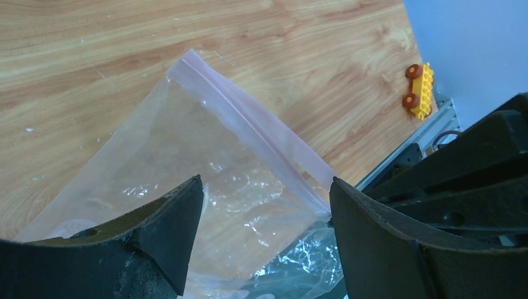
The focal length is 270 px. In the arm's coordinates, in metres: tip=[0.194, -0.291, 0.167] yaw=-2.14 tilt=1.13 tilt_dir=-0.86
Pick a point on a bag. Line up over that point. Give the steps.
Bag: at (200, 131)
Where the gripper would land: (187, 187)
Offset right in the picture ≈ 0.011 m
Offset up in the picture ≈ 0.061 m
Picture right, in the arm's axes = (cos(yaw), sin(yaw)) = (cos(-2.14), sin(-2.14)) = (-0.539, -0.842)
Picture up, in the arm's axes = (-sin(yaw), cos(yaw)) = (0.842, -0.539)
Move = offset right × picture right + offset up × picture up = 0.011 × (-0.539, -0.842) + 0.061 × (0.842, -0.539) = (0.045, -0.042) m
Target = tip + move = (0.194, -0.291) + (0.045, -0.042) = (0.239, -0.333) m
Distance to move = √(0.045² + (-0.042)²) = 0.062 m
Already lined up (within 0.02 m)? 0.062 ≥ 0.02, so no
